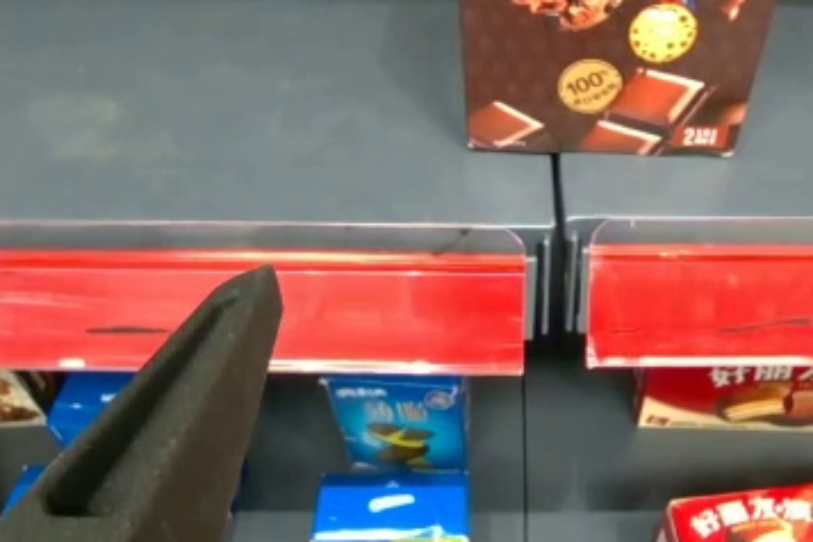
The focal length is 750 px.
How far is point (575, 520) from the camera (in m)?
0.561
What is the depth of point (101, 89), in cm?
27.4
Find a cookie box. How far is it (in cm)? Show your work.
Position in the image: (618, 21)
Opposite edges: (463, 31), (768, 31)
Apparent size = 768 - 463 = 305 px
Actual size ≈ 8.4 cm
Distance from the camera = focal length × actual size / apparent size = 750 × 8.4 / 305 = 20.7 cm
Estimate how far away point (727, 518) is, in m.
0.453
